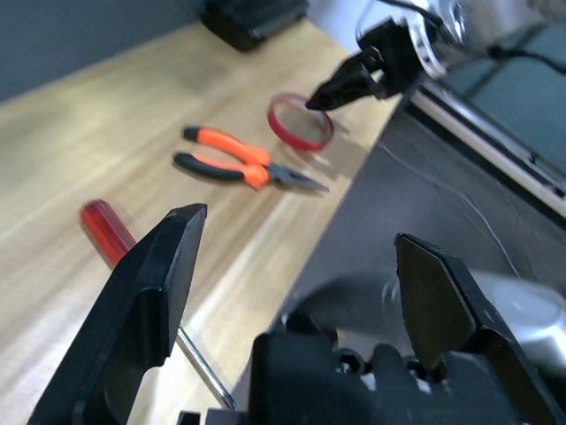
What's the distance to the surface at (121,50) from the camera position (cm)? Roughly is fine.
38

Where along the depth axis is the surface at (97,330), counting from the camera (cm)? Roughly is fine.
7

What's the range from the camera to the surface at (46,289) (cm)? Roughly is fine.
24

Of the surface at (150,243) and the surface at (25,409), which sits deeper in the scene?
surface at (25,409)

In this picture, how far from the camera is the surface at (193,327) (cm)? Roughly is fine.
26

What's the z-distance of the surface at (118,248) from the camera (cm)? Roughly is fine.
27

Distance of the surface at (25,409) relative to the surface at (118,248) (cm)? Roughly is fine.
11

